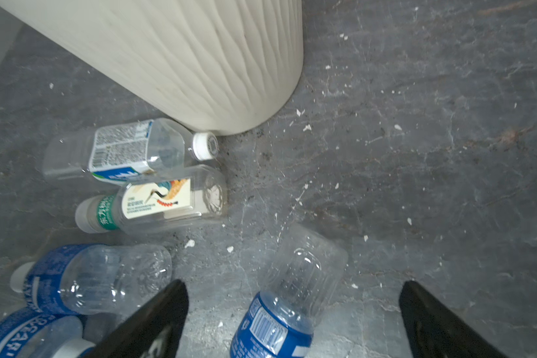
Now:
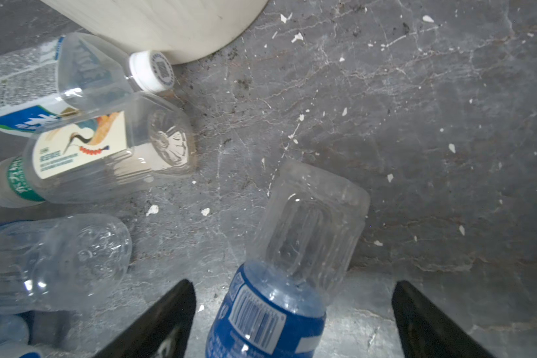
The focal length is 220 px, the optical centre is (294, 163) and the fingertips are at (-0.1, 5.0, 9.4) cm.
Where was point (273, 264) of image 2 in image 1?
[281, 294]
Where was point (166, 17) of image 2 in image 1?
[222, 115]
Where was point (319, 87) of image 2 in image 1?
[320, 166]
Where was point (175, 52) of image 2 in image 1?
[221, 130]
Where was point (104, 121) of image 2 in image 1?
[176, 184]
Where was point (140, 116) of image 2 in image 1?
[200, 182]
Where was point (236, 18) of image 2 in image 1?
[266, 112]
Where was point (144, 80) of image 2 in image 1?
[200, 152]
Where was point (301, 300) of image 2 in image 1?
[298, 320]
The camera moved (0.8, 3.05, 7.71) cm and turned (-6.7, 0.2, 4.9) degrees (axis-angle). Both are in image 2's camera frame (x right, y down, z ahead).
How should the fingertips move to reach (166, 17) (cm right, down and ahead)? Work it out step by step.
Same point in image 1: (222, 115)
Lens distortion: small
With the camera's turn undone = (222, 115) rotated by (6.7, -0.2, -4.9) degrees = (214, 94)
Disparity in y = 94 − 17 = 77 px
Pixels from centre = 94 − 163 = -69 px
Depth = (focal length × move down − pixels from centre × move ahead) / disparity = (220 × 3.05 − (-69) × 7.71) / 77 = (671 − (-531.99)) / 77 = 1202.99 / 77 = 15.6 cm
Right of the camera ≈ -9.1 cm
Down from the camera ≈ -9.7 cm
Offset = (right, down, depth) − fingertips = (-9.1, -9.7, 15.6) − (-0.1, 5.0, 9.4) = (-9.0, -14.7, 6.2) cm
Would closing now pinch that exact spot? no
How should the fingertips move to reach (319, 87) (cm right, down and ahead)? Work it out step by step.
Same point in image 1: (320, 166)
Lens distortion: small, but non-square pixels can throw off triangulation
Depth ≈ 19.2 cm
Right of the camera ≈ 2.1 cm
Down from the camera ≈ -6.2 cm
Offset = (right, down, depth) − fingertips = (2.1, -6.2, 19.2) − (-0.1, 5.0, 9.4) = (2.2, -11.2, 9.8) cm
Would closing now pinch that exact spot? no
